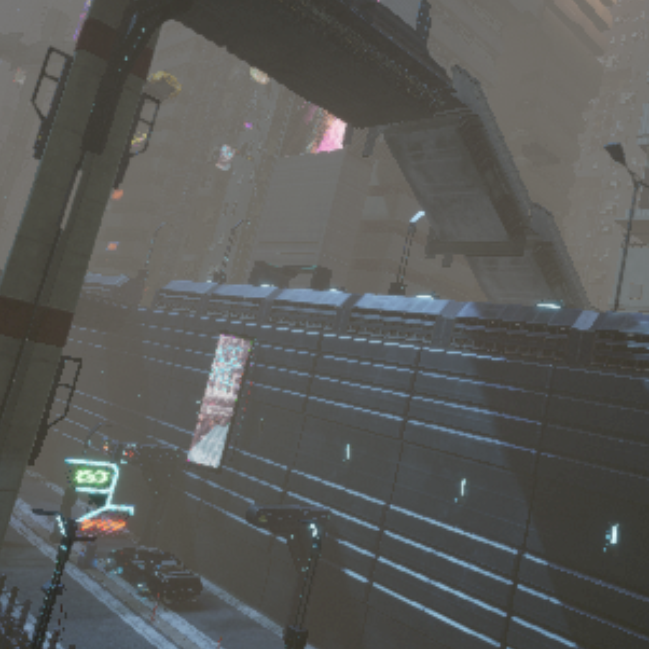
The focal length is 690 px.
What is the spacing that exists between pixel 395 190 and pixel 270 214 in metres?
11.3

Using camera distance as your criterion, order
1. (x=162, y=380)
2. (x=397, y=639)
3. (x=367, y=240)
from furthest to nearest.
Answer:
(x=367, y=240)
(x=162, y=380)
(x=397, y=639)

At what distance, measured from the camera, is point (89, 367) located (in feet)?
160

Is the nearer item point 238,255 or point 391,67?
point 391,67

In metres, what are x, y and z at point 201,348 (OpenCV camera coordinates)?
(-6.33, 1.15, 38.60)

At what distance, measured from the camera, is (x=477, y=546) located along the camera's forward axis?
22.8 meters

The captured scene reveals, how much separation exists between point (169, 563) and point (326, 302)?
13.3 metres

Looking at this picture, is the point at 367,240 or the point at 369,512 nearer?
the point at 369,512

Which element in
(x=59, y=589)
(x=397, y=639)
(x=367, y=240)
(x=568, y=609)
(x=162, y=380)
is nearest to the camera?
(x=59, y=589)

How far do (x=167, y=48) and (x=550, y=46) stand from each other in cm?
4220

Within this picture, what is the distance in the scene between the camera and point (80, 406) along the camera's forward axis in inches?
1903

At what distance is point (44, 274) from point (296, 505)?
12.6 meters

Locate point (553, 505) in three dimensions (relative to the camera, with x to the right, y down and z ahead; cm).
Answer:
(726, 566, 2124)

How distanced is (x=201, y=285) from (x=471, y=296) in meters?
27.2

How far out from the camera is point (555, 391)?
21.9m

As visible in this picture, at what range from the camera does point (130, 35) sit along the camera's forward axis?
21959mm

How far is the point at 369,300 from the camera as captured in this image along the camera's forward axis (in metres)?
30.7

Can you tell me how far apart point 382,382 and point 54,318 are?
39.5 ft

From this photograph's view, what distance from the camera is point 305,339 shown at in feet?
105

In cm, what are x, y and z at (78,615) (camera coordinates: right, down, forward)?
(-845, 1022, 2664)

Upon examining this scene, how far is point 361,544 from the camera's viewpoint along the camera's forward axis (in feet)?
87.7

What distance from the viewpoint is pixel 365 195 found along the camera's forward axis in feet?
176
